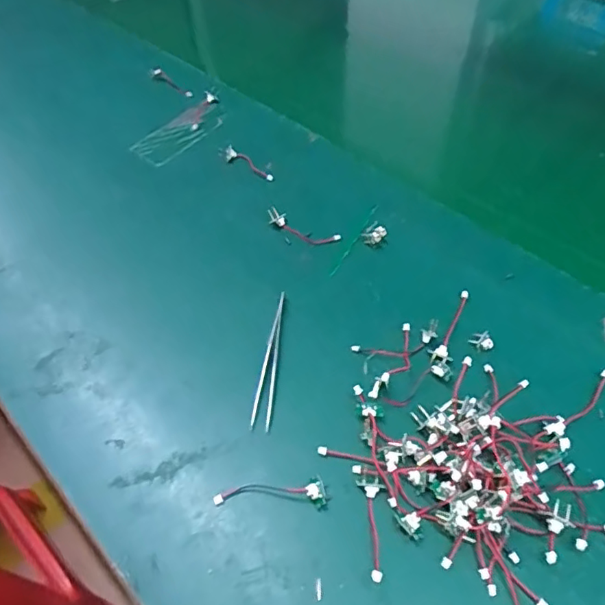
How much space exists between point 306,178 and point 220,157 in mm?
89

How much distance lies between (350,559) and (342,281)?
19.4 centimetres

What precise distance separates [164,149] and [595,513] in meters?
0.456

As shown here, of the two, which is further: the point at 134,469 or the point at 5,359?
the point at 5,359

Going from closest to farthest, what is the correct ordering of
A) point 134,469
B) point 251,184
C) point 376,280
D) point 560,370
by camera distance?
point 134,469, point 560,370, point 376,280, point 251,184

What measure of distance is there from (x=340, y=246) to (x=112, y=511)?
9.66 inches

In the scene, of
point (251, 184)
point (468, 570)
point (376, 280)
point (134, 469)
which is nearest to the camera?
point (468, 570)

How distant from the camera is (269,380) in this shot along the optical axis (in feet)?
1.103

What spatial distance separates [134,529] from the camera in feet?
0.943

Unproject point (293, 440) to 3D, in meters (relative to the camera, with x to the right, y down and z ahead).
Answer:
(-0.005, 0.082, 0.312)

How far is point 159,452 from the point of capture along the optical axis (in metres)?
0.314

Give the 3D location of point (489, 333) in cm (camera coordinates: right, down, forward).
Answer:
(12.7, 2.1, 35.8)

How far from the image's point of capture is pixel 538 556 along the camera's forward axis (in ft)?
0.878

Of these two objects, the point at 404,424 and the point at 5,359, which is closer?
the point at 404,424

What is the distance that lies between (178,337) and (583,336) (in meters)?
0.278

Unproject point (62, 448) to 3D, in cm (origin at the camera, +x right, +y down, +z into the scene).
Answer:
(-14.5, 8.8, 31.9)

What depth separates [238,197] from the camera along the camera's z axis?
46.8 cm

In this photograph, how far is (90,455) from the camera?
315 millimetres

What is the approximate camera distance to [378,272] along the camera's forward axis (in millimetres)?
400

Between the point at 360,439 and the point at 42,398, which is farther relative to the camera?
the point at 42,398

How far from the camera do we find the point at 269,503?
0.956ft

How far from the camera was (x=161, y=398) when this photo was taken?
1.114ft

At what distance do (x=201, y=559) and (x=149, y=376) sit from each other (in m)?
0.125
